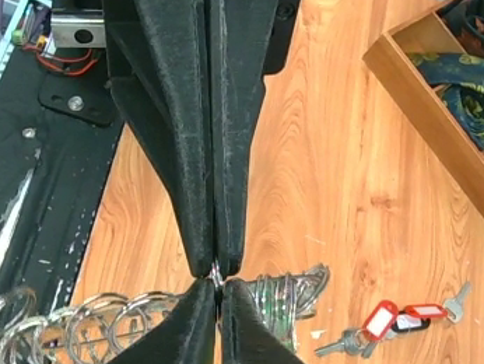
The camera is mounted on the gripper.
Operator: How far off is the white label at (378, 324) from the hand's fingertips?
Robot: Around 16.6 inches, I'd say.
